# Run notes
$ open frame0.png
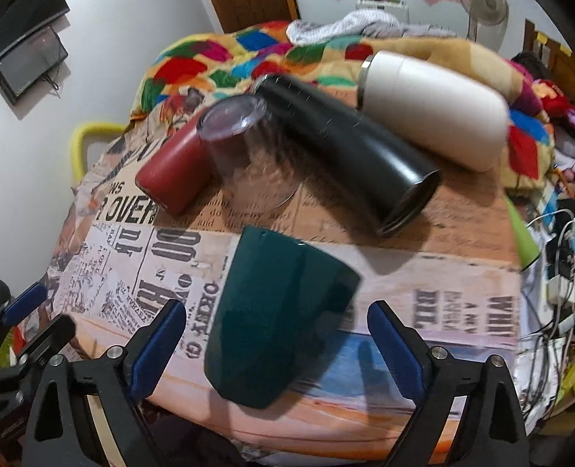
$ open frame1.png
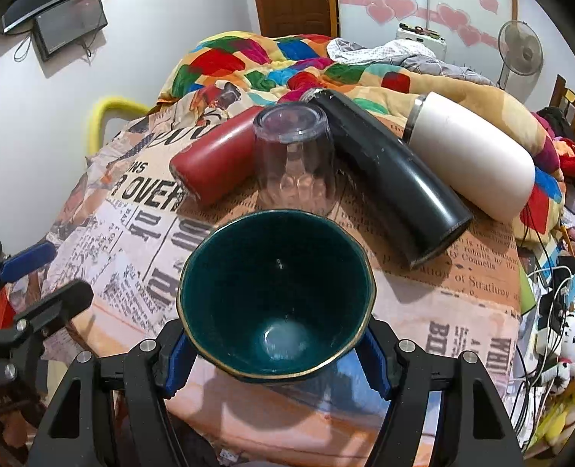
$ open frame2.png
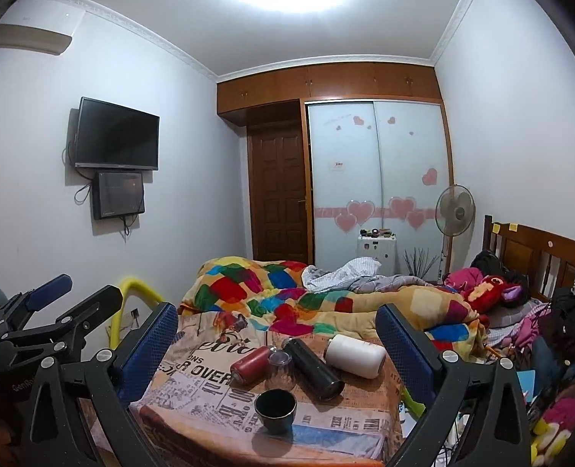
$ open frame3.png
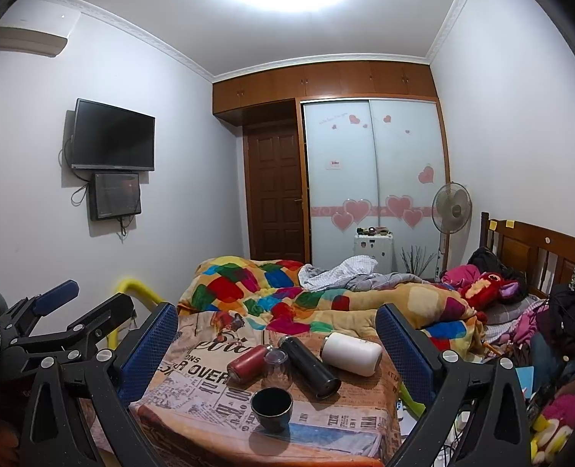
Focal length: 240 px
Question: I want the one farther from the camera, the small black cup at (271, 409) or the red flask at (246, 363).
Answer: the red flask

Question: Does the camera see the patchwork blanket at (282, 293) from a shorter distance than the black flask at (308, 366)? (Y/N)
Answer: N

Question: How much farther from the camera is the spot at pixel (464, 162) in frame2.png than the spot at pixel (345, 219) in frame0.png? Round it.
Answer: 148 cm

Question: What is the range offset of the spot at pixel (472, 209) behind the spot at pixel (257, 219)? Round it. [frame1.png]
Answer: 9 cm

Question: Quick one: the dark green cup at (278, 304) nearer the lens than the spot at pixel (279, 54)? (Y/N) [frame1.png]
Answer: Y

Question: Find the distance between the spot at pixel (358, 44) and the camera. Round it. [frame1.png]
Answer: 69 cm

